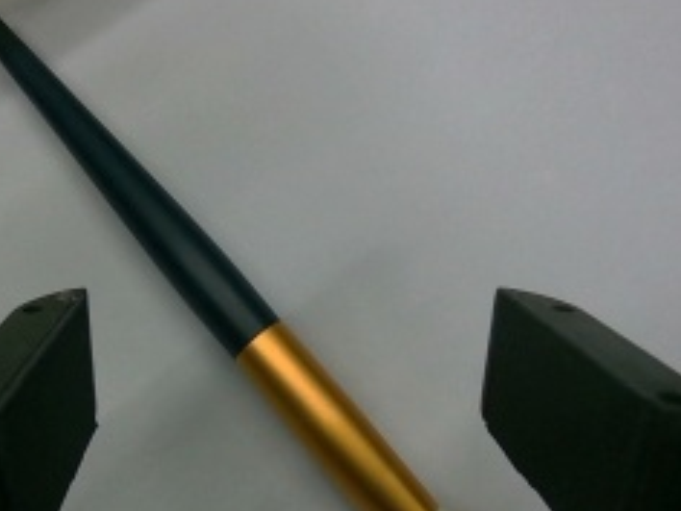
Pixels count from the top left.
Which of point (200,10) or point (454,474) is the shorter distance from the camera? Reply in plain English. Comparing point (200,10) and point (454,474), the smaller distance from the camera belongs to point (454,474).
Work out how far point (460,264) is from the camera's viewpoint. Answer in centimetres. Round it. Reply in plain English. From the lens, point (460,264) is about 14 centimetres away.
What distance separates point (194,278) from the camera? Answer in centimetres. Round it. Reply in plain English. From the lens, point (194,278) is about 13 centimetres away.
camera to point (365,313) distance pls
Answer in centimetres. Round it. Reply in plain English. The z-distance from the camera to point (365,313) is 14 centimetres.
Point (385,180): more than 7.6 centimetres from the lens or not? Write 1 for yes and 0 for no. 1
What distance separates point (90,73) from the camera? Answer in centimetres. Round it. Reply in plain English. Point (90,73) sits 15 centimetres from the camera.
